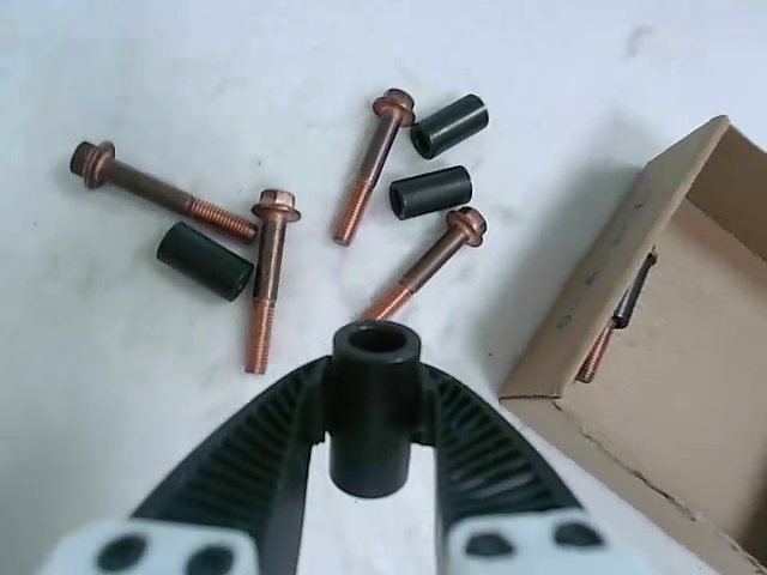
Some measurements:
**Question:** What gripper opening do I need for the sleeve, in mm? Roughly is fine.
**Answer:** 22

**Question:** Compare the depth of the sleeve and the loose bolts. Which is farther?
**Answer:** loose bolts

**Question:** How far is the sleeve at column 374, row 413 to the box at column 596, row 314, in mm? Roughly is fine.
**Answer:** 119

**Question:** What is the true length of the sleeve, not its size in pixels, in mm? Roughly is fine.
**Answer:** 42

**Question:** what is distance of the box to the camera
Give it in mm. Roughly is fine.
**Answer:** 205

